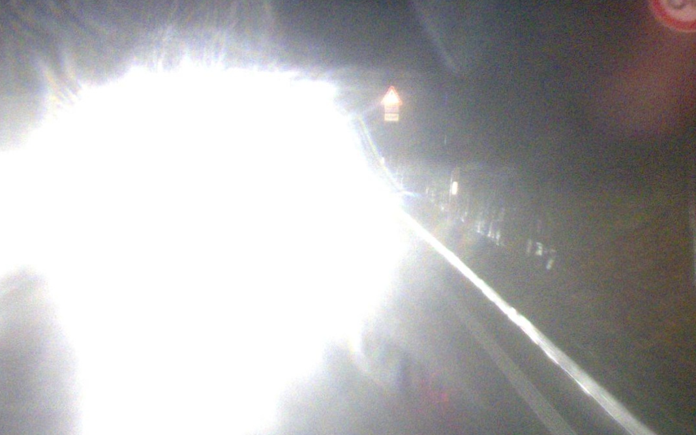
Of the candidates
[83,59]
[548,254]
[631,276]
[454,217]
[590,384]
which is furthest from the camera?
[83,59]

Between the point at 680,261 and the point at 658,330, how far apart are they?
3568mm

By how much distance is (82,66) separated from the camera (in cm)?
6725

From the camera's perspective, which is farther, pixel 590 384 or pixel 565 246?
pixel 565 246

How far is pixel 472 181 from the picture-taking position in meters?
34.7

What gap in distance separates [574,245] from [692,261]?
7.06 ft

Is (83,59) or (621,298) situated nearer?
(621,298)

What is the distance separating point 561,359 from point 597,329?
6.55 feet

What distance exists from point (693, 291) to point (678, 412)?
5809mm

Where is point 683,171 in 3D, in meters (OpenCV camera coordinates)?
(3.24, -0.45, 21.59)

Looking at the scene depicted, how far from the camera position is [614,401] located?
41.2 ft

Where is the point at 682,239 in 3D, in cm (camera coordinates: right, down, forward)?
(307, 20, 2051)

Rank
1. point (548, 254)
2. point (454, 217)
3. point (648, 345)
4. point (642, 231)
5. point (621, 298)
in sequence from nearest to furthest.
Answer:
point (648, 345) < point (621, 298) < point (642, 231) < point (548, 254) < point (454, 217)

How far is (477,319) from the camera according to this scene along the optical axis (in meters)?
18.4

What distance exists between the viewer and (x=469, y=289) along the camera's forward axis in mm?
21406

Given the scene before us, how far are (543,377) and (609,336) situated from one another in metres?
2.12

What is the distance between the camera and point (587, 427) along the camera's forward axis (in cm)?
1156

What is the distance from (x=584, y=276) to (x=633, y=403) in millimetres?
8667

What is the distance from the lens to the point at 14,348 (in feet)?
50.6

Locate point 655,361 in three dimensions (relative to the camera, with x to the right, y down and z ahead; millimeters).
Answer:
(1951, 907, 14182)

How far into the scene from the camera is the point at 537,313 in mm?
18269

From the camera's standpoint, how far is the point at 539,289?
2001 centimetres
